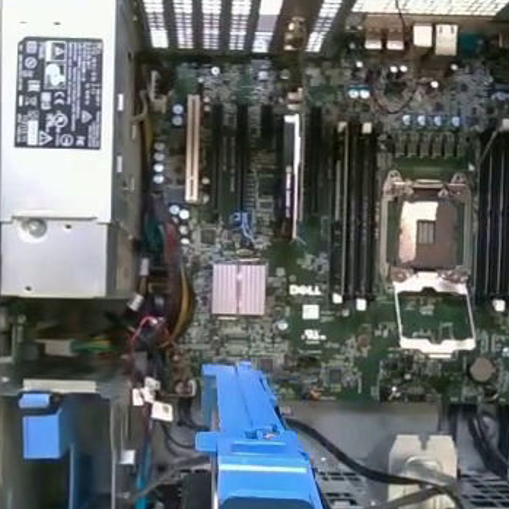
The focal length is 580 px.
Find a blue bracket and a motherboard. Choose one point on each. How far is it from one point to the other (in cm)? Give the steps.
Blue bracket: at (267, 487), depth ≈ 11.7 cm
Motherboard: at (344, 199), depth ≈ 48.3 cm
Gap across the image ≈ 17.2 cm
Depth gap = 48.3 - 11.7 = 36.6 cm
Distance = √(gap across the image² + depth gap²) = √(17.2² + 36.6²) = 40.4 cm
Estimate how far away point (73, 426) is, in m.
0.383
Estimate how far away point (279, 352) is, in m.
0.493
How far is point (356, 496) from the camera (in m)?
0.437
